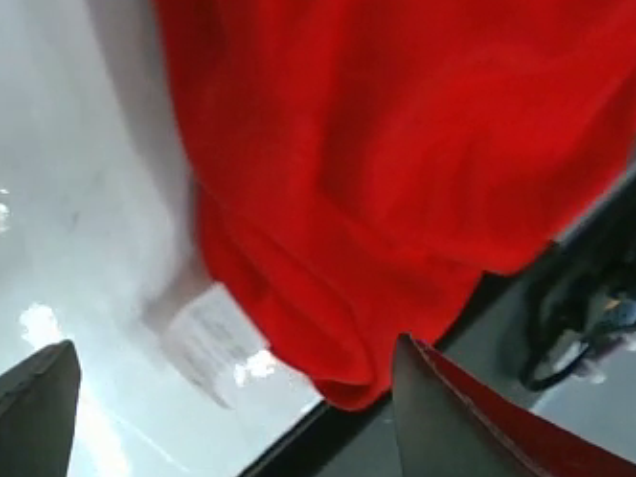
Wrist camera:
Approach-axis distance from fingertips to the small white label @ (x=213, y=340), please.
Ignoring sideways offset, the small white label @ (x=213, y=340) is ahead of the fingertips along the approach axis by 3 cm.
